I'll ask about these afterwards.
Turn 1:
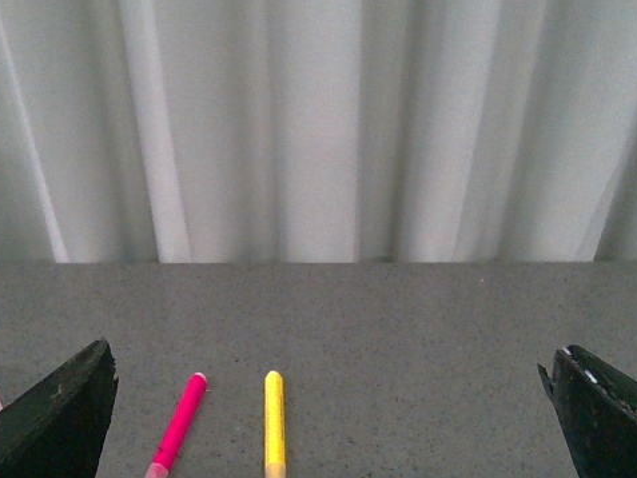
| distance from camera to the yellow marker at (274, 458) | 0.388 meters |
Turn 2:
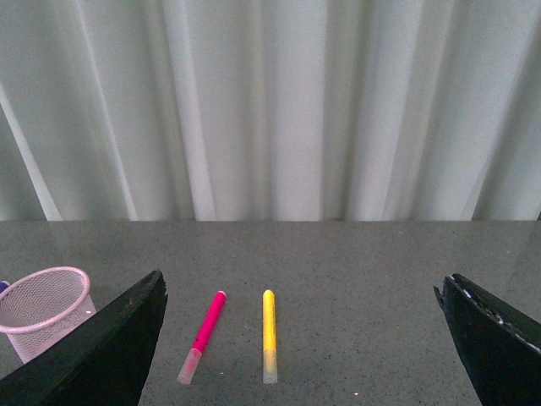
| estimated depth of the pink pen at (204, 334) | 0.403 meters |
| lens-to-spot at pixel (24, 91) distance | 0.534 meters |
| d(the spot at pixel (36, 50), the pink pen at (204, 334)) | 0.500 meters |
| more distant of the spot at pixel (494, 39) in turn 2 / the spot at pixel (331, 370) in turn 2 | the spot at pixel (494, 39) in turn 2 |
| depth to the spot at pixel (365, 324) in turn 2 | 0.427 meters |
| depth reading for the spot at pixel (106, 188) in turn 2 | 0.678 meters |
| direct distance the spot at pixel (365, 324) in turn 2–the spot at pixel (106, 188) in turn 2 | 0.551 meters |
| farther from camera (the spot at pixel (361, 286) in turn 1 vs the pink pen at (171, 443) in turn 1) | the spot at pixel (361, 286) in turn 1 |
